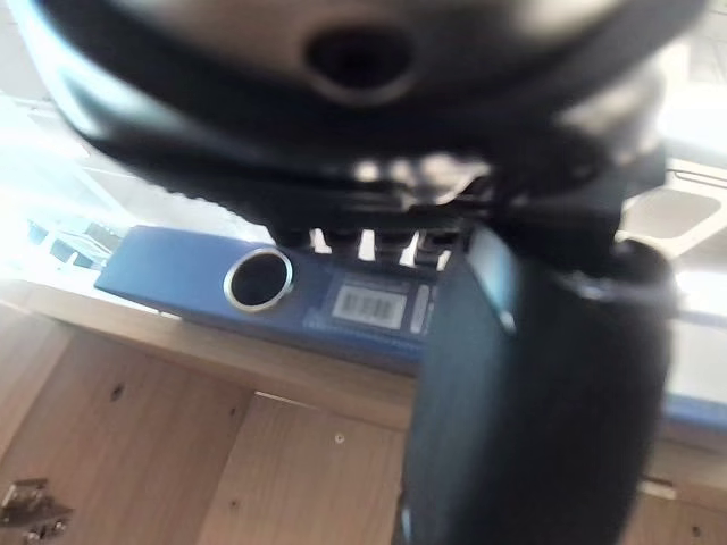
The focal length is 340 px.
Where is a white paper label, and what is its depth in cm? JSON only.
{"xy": [373, 304], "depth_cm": 10.4}
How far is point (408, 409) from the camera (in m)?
0.098
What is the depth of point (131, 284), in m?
0.128
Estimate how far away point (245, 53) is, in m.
0.042
